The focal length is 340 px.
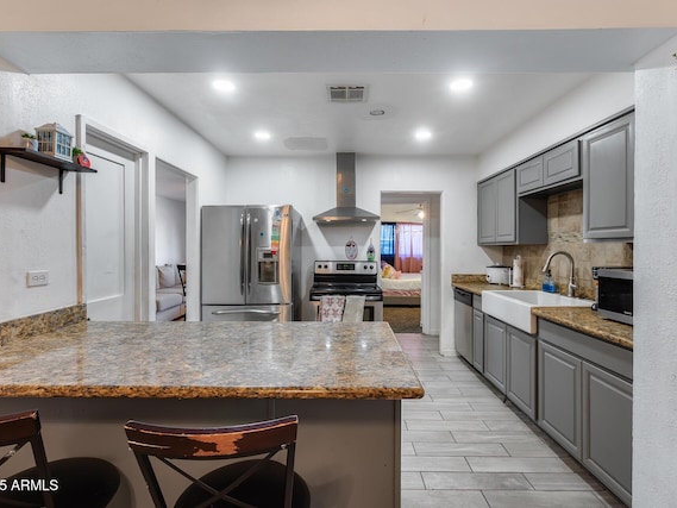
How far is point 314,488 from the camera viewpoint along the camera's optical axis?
120 cm

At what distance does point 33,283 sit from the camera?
1686 mm

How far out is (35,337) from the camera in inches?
65.0

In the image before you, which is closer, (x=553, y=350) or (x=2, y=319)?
(x=2, y=319)

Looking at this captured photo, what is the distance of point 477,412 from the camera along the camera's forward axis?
2.72m

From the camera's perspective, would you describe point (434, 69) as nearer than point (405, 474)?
Yes

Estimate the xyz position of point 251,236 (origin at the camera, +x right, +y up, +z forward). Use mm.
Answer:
(-897, 185, 3619)

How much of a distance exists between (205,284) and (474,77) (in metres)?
3.07

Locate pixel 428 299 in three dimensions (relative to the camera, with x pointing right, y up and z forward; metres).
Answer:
(1.39, -0.69, 5.15)

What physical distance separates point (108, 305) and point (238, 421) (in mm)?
1692

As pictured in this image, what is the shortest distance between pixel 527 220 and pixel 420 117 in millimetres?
1441

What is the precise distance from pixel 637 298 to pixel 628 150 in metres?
0.98

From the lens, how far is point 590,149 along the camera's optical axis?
7.25ft

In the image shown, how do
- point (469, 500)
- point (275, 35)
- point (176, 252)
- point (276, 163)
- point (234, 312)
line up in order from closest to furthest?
point (275, 35) < point (469, 500) < point (234, 312) < point (276, 163) < point (176, 252)

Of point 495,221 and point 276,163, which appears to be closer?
point 495,221

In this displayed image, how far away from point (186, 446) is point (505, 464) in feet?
6.76

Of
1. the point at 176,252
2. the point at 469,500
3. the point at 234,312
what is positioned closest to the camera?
the point at 469,500

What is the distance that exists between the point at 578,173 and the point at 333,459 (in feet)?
8.04

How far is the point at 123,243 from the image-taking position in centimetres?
255

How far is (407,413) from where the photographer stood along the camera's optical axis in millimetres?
2729

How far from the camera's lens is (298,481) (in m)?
1.06

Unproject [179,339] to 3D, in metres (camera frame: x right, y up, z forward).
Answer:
(-0.72, -0.39, 1.59)

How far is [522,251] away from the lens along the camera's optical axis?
378cm
